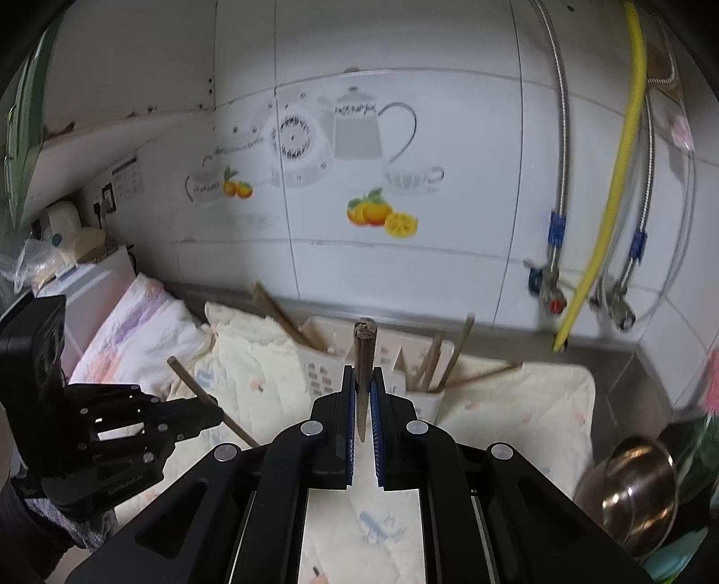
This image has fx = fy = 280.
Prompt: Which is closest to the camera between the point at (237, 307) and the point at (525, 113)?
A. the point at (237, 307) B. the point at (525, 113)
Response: B

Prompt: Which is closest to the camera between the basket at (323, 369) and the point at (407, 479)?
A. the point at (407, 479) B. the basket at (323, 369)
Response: A

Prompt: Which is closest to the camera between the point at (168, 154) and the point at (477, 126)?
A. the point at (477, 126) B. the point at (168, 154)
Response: A

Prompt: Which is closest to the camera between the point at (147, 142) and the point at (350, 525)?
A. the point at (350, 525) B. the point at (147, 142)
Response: A

